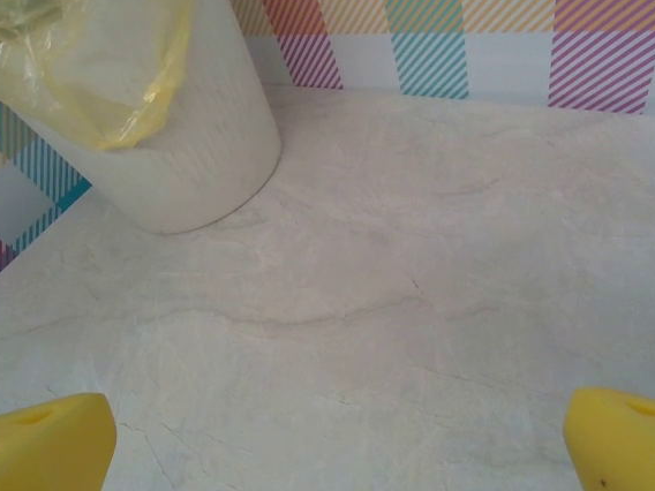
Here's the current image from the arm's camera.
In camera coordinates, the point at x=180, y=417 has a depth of 37 cm.
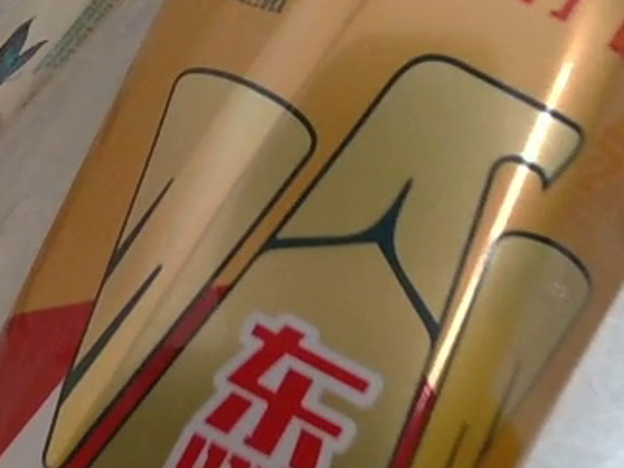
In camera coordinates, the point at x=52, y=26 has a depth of 10 cm.
